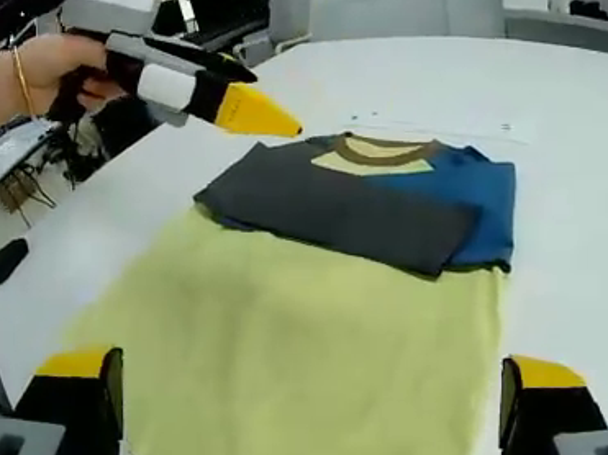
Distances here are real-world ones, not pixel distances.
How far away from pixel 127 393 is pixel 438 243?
288 millimetres

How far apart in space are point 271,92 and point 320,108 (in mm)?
192

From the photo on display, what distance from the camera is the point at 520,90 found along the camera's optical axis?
1.571 ft

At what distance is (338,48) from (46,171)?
417.6 cm

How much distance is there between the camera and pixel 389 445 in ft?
0.564

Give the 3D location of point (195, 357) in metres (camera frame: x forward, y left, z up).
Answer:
(0.252, 0.085, -0.105)

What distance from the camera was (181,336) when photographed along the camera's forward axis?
0.270 metres

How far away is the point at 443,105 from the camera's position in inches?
19.05

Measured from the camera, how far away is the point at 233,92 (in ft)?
0.591

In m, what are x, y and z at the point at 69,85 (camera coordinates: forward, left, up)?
(0.185, 0.165, 0.095)

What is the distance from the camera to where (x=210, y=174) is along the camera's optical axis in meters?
0.481

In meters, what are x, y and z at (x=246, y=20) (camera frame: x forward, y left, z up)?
(2.443, 0.478, 1.695)

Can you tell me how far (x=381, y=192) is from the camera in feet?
1.147

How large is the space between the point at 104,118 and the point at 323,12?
6.338 feet

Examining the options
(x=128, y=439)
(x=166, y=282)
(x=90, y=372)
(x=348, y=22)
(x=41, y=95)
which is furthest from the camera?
(x=348, y=22)

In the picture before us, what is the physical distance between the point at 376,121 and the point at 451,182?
0.201 m

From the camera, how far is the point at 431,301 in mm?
242

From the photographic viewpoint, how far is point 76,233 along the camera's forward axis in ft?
1.485

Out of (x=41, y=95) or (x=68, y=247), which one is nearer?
(x=41, y=95)

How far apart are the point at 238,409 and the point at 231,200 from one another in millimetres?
241

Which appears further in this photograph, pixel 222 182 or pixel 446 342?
pixel 222 182

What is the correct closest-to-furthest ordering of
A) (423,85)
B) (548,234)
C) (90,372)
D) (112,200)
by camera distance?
(90,372) < (548,234) < (112,200) < (423,85)

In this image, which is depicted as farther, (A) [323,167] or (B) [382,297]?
(A) [323,167]
